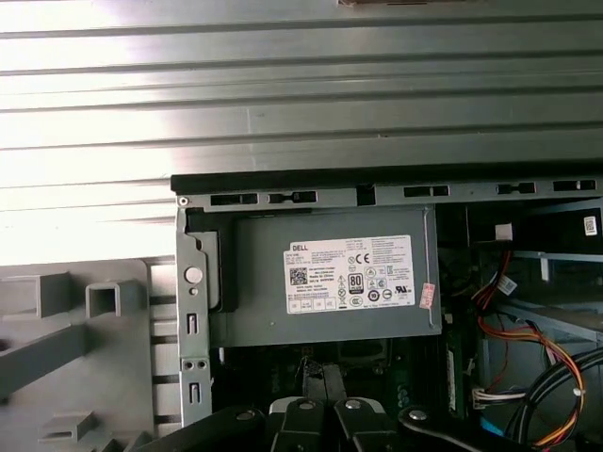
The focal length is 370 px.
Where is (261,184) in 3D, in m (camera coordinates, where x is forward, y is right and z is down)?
(0.213, -0.023, -0.027)

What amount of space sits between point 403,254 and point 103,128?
0.329 m

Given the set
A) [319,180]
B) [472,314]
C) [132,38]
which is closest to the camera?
[319,180]

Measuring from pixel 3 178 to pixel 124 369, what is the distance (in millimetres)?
230

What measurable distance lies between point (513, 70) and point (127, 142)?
41.4 cm

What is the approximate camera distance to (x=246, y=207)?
21.4 centimetres

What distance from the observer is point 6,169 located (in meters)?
0.375

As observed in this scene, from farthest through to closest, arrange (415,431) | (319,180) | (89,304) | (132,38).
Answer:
(132,38)
(89,304)
(319,180)
(415,431)

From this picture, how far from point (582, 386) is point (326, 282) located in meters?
0.230

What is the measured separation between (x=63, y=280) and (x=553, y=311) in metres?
0.444

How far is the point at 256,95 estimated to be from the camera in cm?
38.6

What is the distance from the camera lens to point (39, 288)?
32.7cm

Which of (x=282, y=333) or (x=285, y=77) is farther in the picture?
(x=285, y=77)

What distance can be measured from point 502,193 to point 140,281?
326 mm

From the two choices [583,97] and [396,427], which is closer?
[396,427]

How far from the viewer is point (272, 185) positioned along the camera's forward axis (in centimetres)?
21.4

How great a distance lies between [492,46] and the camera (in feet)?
1.301

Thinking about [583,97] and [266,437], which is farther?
[583,97]

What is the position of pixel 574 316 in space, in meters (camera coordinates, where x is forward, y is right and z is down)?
(0.276, 0.204, 0.065)

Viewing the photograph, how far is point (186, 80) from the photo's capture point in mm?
384

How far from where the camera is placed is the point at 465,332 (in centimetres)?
35.7

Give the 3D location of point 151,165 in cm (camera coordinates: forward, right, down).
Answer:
(38.0, -15.4, -6.7)

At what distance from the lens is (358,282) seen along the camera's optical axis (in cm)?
22.5
